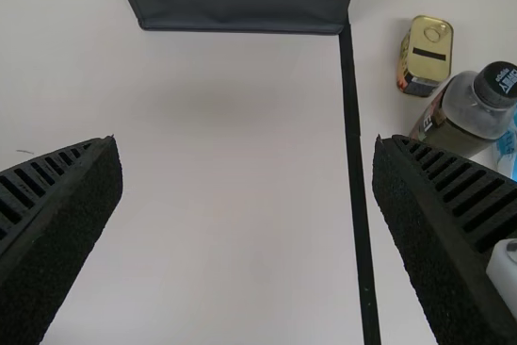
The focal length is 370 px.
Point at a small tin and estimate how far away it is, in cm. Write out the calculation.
Location: (427, 47)
Edge pixels: (420, 96), (432, 17)
Span in the image = sqrt((432 - 420)^2 + (96 - 17)^2) = 80 px
Actual span: about 10.7 cm
Depth = focal length * actual span / span in the image = 370 * 10.7 / 80 = 49.5 cm
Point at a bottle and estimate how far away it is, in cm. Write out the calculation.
Location: (468, 116)
Edge pixels: (445, 87), (504, 132)
Span in the image = sqrt((504 - 445)^2 + (132 - 87)^2) = 74 px
Actual span: about 6.7 cm
Depth = focal length * actual span / span in the image = 370 * 6.7 / 74 = 33.5 cm
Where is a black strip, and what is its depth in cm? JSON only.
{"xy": [347, 61], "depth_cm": 51.8}
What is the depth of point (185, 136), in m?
0.468
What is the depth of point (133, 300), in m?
0.390
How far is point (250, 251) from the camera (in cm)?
41.3
